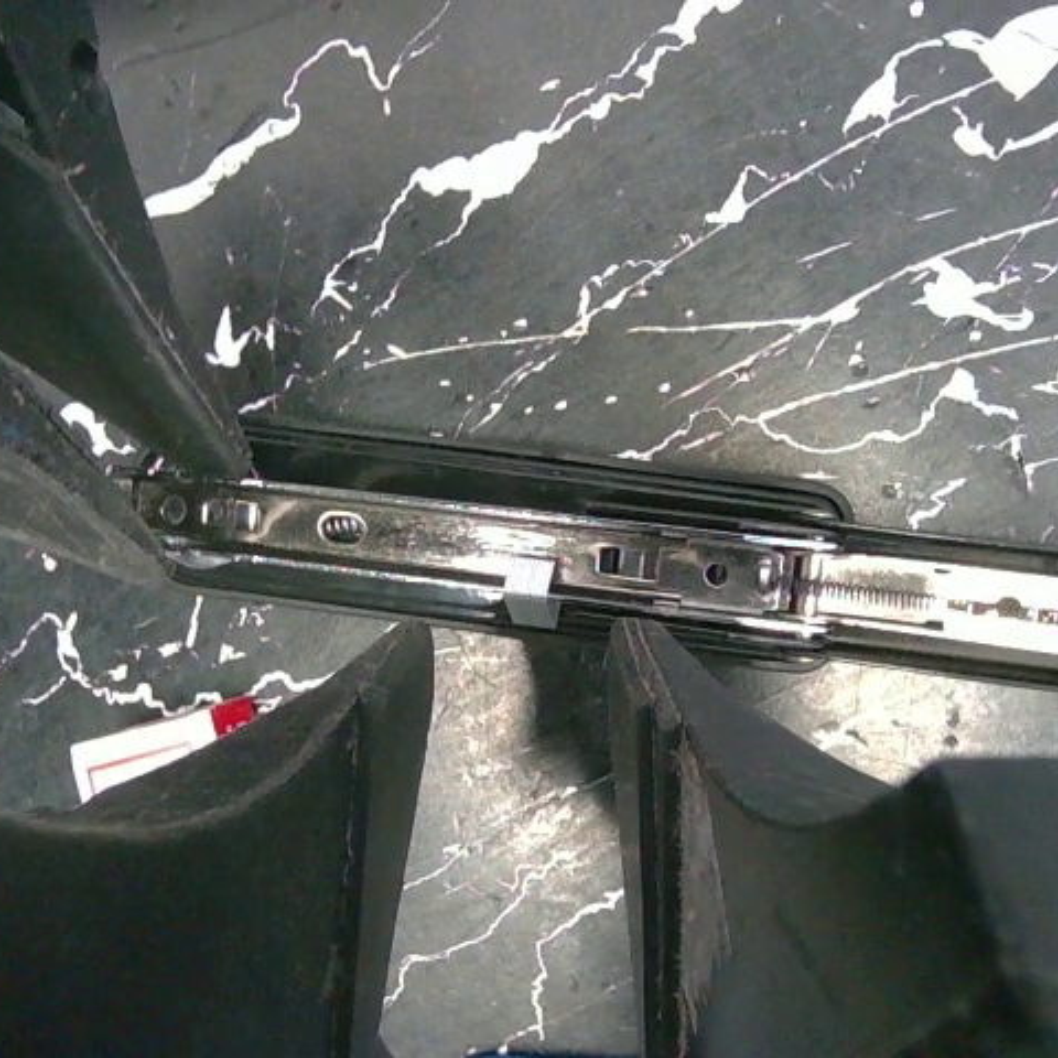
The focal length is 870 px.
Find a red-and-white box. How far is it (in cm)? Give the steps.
Pixel: (128, 754)
Edges: (75, 775), (247, 696)
Span in pixels = √((247 - 75)² + (775 - 696)²) = 189 px
Actual span ≈ 3.9 cm
Depth = focal length × actual span / span in pixels = 870 × 3.9 / 189 = 18.0 cm
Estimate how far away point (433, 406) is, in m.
0.188
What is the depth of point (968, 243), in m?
0.167
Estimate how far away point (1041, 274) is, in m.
0.165
